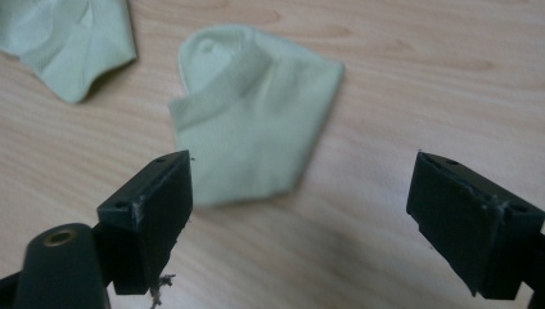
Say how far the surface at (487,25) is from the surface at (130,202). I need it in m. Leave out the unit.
0.223
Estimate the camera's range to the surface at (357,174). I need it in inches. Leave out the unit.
5.8
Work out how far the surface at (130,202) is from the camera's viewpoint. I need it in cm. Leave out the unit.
6.3
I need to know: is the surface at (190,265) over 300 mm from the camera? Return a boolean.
false
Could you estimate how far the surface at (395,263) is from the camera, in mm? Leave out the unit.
129
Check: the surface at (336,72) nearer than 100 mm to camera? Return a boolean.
false
